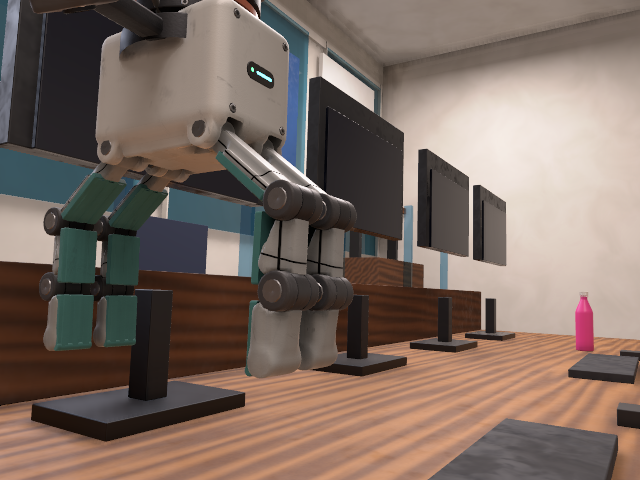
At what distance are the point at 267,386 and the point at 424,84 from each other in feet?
16.19

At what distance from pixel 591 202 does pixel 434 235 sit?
3.26m

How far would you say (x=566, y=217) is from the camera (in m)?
4.63

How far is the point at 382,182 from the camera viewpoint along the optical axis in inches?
61.66

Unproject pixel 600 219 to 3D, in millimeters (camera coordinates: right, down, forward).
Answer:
(2405, -176, 4485)

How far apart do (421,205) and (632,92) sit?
11.838 feet

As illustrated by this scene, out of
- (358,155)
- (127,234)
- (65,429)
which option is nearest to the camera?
(127,234)

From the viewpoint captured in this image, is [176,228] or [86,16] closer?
[86,16]

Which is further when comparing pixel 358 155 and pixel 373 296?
pixel 373 296

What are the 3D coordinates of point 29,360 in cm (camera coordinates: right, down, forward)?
(-50.6, 21.0, 91.2)

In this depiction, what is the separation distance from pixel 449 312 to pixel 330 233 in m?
1.93

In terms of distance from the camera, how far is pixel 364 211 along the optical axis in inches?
57.58

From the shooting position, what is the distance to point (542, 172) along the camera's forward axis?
4.78 meters

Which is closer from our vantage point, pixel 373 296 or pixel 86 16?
pixel 86 16

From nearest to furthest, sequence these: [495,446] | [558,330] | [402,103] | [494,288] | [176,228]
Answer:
[495,446] < [176,228] < [558,330] < [494,288] < [402,103]

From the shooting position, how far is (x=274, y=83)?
246 millimetres

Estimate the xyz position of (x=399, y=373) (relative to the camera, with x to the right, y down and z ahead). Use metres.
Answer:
(0.207, 0.348, 1.364)

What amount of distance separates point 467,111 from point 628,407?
15.434 feet

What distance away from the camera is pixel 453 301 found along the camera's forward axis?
2.85 m

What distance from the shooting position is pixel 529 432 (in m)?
0.72

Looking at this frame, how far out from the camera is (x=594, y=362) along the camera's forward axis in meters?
1.55

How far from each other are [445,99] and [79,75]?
5036mm

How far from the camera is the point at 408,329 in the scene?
2.32m
